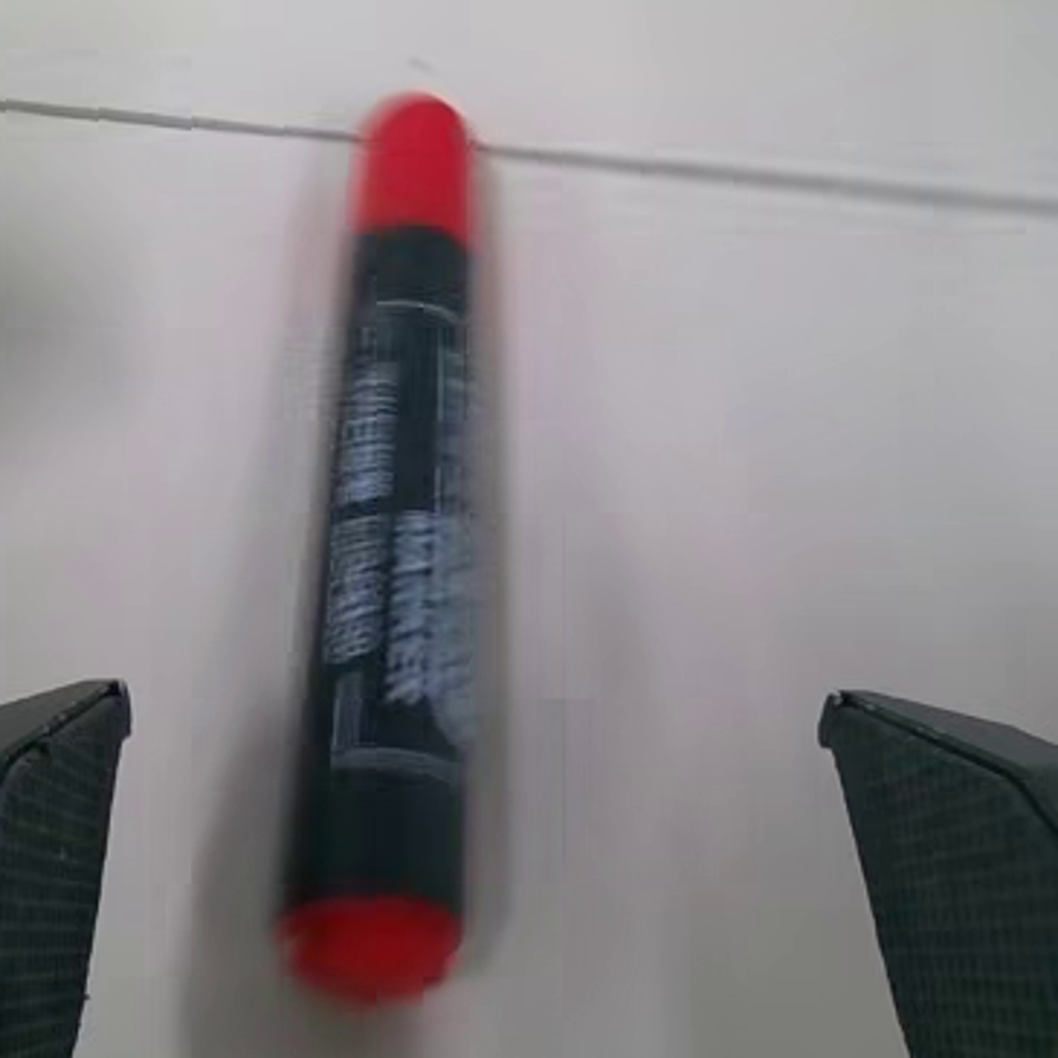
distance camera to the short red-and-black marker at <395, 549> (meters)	0.131
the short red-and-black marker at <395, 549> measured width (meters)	0.019
